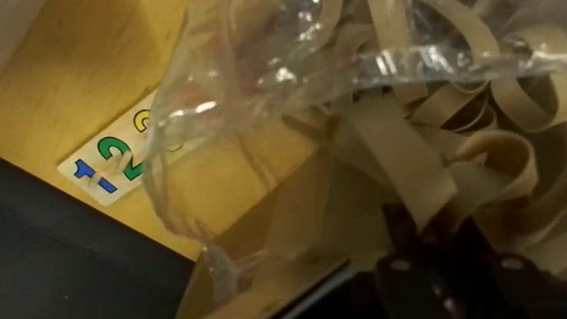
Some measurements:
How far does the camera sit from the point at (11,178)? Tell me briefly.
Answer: Maybe 19.3 inches.
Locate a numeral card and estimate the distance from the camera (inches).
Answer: (106,162), 18.3 inches
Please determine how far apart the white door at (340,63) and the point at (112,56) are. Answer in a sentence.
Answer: I can't tell, because I don't see any white door.
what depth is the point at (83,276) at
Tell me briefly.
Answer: 19.6 inches or so.
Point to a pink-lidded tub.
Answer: I don't see a pink-lidded tub.
